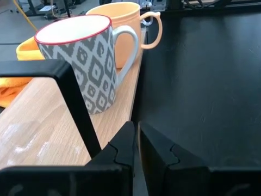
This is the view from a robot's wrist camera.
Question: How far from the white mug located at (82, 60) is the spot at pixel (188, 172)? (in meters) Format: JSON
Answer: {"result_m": 0.146}

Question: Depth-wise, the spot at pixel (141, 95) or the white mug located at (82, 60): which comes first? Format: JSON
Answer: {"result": "white mug located at (82, 60)"}

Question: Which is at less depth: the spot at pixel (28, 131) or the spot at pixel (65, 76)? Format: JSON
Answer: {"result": "spot at pixel (65, 76)"}

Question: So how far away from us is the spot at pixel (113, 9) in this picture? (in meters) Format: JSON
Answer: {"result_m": 0.297}

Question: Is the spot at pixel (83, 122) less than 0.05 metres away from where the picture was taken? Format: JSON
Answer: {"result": false}

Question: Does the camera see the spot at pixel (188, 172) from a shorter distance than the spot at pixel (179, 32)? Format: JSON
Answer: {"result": true}

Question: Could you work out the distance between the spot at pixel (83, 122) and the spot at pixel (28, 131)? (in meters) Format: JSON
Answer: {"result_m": 0.169}

